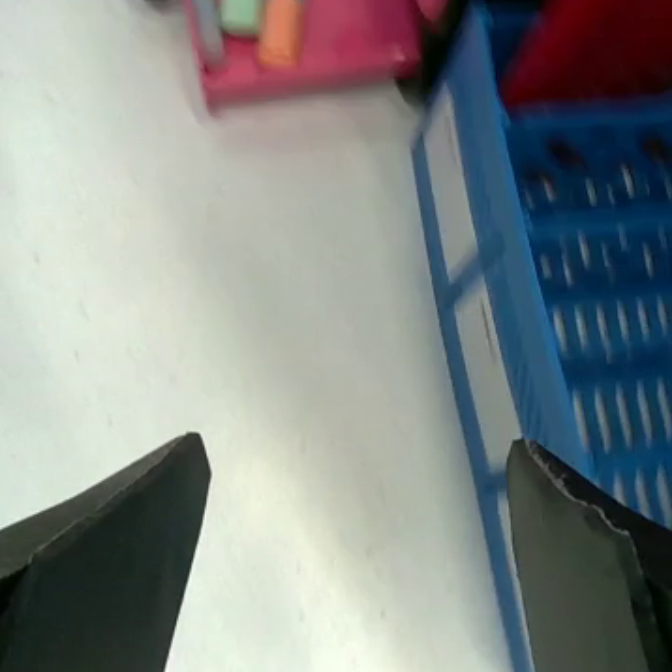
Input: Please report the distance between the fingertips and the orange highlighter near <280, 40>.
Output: around 13.4 in
